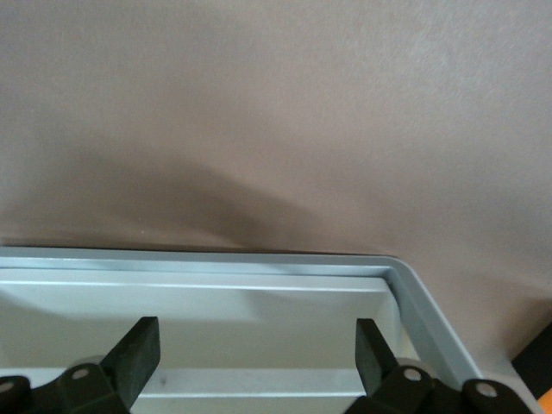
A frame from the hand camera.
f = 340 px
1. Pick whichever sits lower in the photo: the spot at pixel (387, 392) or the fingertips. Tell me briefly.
In the photo, the spot at pixel (387, 392) appears lower than the fingertips.
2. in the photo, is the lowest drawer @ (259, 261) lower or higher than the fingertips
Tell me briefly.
The lowest drawer @ (259, 261) is higher in the photo.
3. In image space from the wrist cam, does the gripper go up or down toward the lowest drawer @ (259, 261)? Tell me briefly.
Direction: up.
